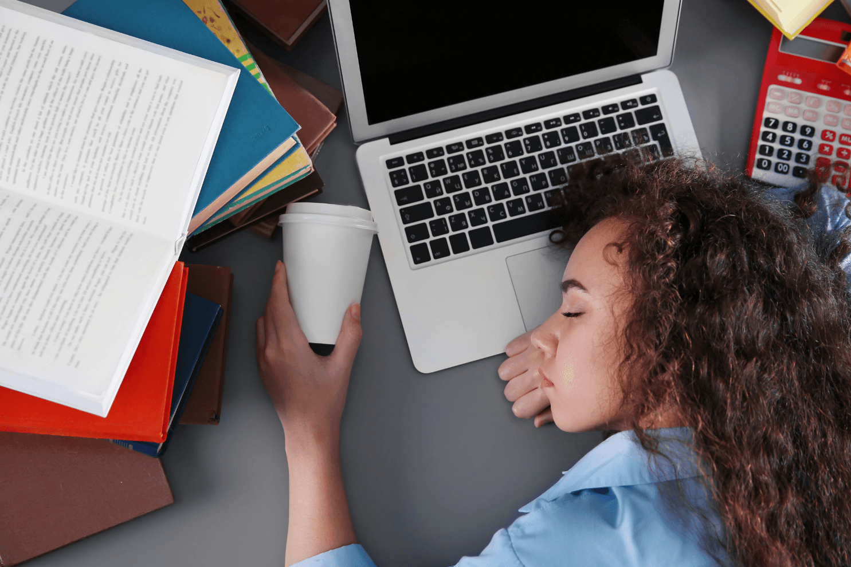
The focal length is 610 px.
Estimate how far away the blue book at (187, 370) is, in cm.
63.1
